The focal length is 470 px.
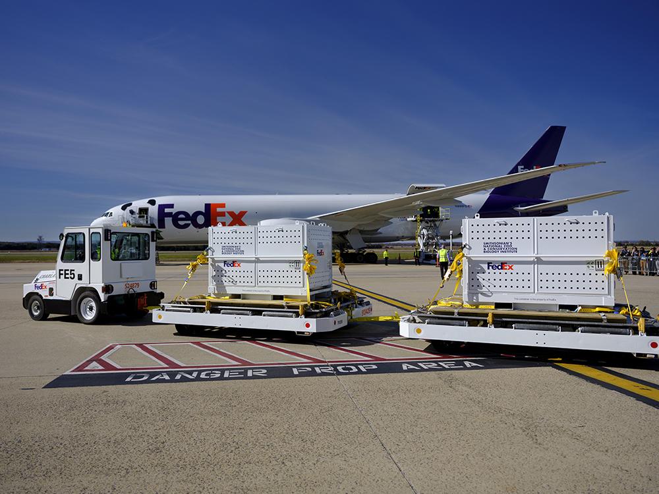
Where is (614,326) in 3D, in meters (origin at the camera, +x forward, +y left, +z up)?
(7.10, -4.26, -1.19)

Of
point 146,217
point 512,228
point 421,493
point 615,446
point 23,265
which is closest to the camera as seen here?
point 421,493

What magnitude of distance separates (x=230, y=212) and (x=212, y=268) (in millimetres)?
23996

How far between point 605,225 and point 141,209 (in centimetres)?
3114

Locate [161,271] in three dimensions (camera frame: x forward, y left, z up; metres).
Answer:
(29.45, 10.40, -1.53)

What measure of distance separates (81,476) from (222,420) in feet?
4.84

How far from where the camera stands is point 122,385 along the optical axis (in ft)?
20.8

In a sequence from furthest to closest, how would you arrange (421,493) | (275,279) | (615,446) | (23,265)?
1. (23,265)
2. (275,279)
3. (615,446)
4. (421,493)

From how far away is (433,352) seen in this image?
8305mm

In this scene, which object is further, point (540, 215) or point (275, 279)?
point (540, 215)

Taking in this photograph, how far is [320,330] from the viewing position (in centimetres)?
843

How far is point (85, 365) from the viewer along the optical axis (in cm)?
746

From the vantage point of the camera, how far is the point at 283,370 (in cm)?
706

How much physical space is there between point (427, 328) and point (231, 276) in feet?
14.2

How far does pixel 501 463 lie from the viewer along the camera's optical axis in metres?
4.05

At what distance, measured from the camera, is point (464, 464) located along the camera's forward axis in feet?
13.2

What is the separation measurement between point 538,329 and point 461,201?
98.7ft

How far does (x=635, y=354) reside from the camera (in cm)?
698

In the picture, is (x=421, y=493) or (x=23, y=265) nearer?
(x=421, y=493)

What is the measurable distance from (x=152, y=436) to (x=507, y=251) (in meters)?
6.18

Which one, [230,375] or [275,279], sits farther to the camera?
[275,279]

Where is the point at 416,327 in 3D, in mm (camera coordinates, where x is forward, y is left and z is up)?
(7863, -1435, -1337)

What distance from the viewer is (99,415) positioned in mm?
5219
